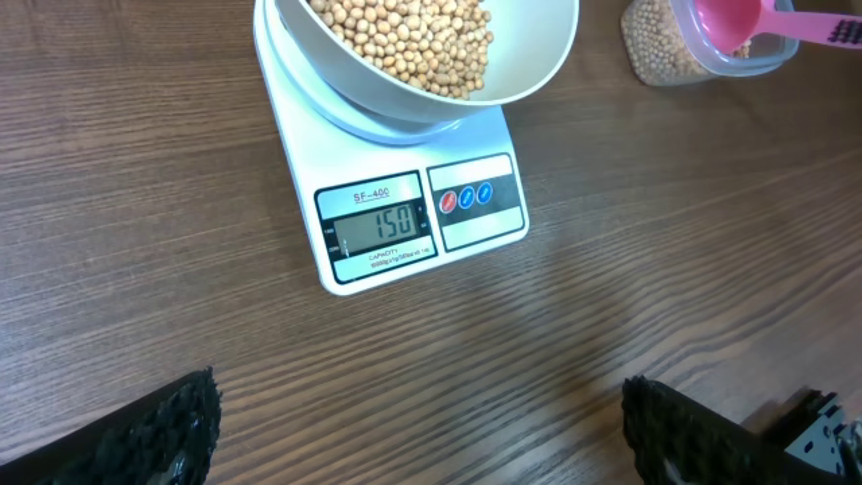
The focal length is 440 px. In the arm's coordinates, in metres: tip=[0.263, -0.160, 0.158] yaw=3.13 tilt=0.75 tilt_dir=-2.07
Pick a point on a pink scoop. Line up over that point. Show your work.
Pink scoop: pixel (810, 28)
Where the gripper would land: (310, 353)
Gap right in the picture ≈ 0.348 m
Gap up in the picture ≈ 0.245 m
Picture right, in the arm's axes = (cos(yaw), sin(yaw)) = (cos(3.13), sin(3.13)) = (-1.000, 0.012)
Picture up, in the arm's axes = (-sin(yaw), cos(yaw)) = (-0.012, -1.000)
Move = gap right × picture right + gap up × picture up = 0.348 × (-1.000, 0.012) + 0.245 × (-0.012, -1.000) = (-0.351, -0.241) m
Target = tip + move = (0.263, -0.160) + (-0.351, -0.241) = (-0.088, -0.401) m
Distance to move = √((-0.351)² + (-0.241)²) = 0.426 m
Lined up already (within 0.02 m)? 0.426 ≥ 0.02, so no
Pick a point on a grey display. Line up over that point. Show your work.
Grey display: pixel (384, 227)
Where the gripper would land: (310, 353)
Gap right in the picture ≈ 0.037 m
Gap up in the picture ≈ 0.074 m
Picture right, in the arm's axes = (cos(yaw), sin(yaw)) = (cos(3.13), sin(3.13)) = (-1.000, 0.012)
Picture up, in the arm's axes = (-sin(yaw), cos(yaw)) = (-0.012, -1.000)
Move = gap right × picture right + gap up × picture up = 0.037 × (-1.000, 0.012) + 0.074 × (-0.012, -1.000) = (-0.038, -0.074) m
Target = tip + move = (0.263, -0.160) + (-0.038, -0.074) = (0.225, -0.234) m
Distance to move = √((-0.038)² + (-0.074)²) = 0.083 m
Lined up already (within 0.02 m)? 0.083 ≥ 0.02, so no
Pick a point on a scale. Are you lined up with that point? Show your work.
Scale: pixel (411, 190)
Where the gripper would land: (310, 353)
Gap right in the picture ≈ 0.053 m
Gap up in the picture ≈ 0.098 m
Picture right, in the arm's axes = (cos(yaw), sin(yaw)) = (cos(3.13), sin(3.13)) = (-1.000, 0.012)
Picture up, in the arm's axes = (-sin(yaw), cos(yaw)) = (-0.012, -1.000)
Move = gap right × picture right + gap up × picture up = 0.053 × (-1.000, 0.012) + 0.098 × (-0.012, -1.000) = (-0.054, -0.097) m
Target = tip + move = (0.263, -0.160) + (-0.054, -0.097) = (0.209, -0.257) m
Distance to move = √((-0.054)² + (-0.097)²) = 0.111 m
Lined up (within 0.02 m)? 0.111 ≥ 0.02, so no
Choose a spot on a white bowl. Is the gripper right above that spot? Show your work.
White bowl: pixel (534, 24)
Where the gripper would land: (310, 353)
Gap right in the picture ≈ 0.107 m
Gap up in the picture ≈ 0.191 m
Picture right, in the arm's axes = (cos(yaw), sin(yaw)) = (cos(3.13), sin(3.13)) = (-1.000, 0.012)
Picture up, in the arm's axes = (-sin(yaw), cos(yaw)) = (-0.012, -1.000)
Move = gap right × picture right + gap up × picture up = 0.107 × (-1.000, 0.012) + 0.191 × (-0.012, -1.000) = (-0.109, -0.190) m
Target = tip + move = (0.263, -0.160) + (-0.109, -0.190) = (0.154, -0.350) m
Distance to move = √((-0.109)² + (-0.190)²) = 0.219 m
Lined up (within 0.02 m)? 0.219 ≥ 0.02, so no
